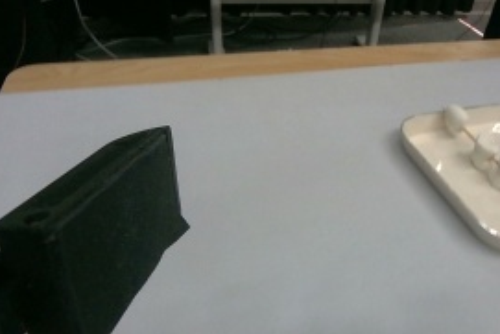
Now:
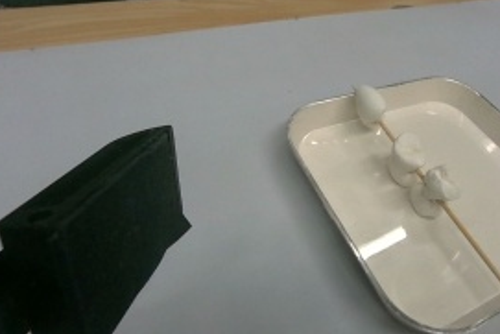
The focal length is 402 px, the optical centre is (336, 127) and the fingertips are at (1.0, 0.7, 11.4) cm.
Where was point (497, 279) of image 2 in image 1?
out of view
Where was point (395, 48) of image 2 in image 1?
[467, 86]
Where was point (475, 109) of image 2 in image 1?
out of view
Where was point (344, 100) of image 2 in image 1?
[436, 115]
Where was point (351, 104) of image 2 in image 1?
[441, 118]
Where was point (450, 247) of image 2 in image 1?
out of view
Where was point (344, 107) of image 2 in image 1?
[436, 121]
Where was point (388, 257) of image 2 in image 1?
[477, 210]
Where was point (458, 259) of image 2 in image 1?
out of view
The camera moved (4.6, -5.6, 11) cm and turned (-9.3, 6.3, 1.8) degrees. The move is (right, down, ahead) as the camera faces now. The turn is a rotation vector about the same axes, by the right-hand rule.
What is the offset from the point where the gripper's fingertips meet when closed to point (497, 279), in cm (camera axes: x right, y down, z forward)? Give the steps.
Match in image 1: out of view, so can't triangulate
Estimated depth ≈ 20.1 cm
Right of the camera = (x − centre x) × depth ÷ focal length = (497 − 336) × 20.1 ÷ 402 = 8.1 cm
Down from the camera = (y − centre y) × depth ÷ focal length = (279 − 127) × 20.1 ÷ 402 = 7.6 cm
Offset = (right, down, depth) − fingertips = (8.1, 7.6, 20.1) − (1.0, 0.7, 11.4) = (7.1, 6.9, 8.7) cm
Would the fingertips close on that exact spot? no
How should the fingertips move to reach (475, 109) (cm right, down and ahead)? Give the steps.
Match in image 1: out of view, so can't triangulate
Estimated depth ≈ 28.9 cm
Right of the camera = (x − centre x) × depth ÷ focal length = (475 − 336) × 28.9 ÷ 402 = 10.0 cm
Down from the camera = (y − centre y) × depth ÷ focal length = (109 − 127) × 28.9 ÷ 402 = -1.3 cm
Offset = (right, down, depth) − fingertips = (10.0, -1.3, 28.9) − (1.0, 0.7, 11.4) = (9.0, -2.0, 17.5) cm
Would the fingertips close on that exact spot? no
